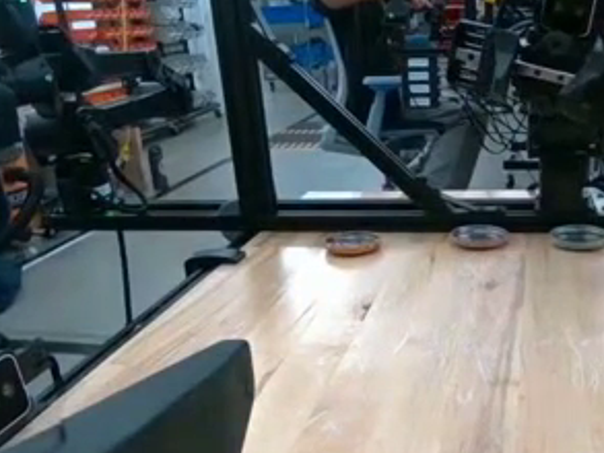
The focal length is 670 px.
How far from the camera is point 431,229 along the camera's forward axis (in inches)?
30.00

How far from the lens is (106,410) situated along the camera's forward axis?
8.4 cm

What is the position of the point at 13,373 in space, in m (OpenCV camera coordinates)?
(-0.180, 0.095, 0.460)

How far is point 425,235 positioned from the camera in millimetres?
747

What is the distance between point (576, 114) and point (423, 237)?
210 millimetres

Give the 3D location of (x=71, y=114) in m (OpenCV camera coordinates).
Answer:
(-0.270, -0.133, 0.874)

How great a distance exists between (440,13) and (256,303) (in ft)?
6.673

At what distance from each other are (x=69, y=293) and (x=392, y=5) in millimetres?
1649

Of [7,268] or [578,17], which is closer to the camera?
[578,17]

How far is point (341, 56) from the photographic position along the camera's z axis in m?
2.501

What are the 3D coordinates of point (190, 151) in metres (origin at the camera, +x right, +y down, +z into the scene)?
(-0.734, -0.509, 4.853)

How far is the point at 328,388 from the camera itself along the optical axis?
1.522 feet

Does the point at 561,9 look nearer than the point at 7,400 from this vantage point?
No

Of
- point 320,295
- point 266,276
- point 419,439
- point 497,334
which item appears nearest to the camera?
point 419,439

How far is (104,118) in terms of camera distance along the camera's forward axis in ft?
2.996

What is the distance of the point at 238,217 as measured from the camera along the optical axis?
32.99 inches

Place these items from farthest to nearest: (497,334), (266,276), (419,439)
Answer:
(266,276)
(497,334)
(419,439)

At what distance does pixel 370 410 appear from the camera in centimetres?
42.9

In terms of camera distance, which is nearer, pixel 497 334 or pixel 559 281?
pixel 497 334

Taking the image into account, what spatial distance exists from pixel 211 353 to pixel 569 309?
0.490 m

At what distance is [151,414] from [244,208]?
0.753 meters

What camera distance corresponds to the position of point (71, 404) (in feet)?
1.599

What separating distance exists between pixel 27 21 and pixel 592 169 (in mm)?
668
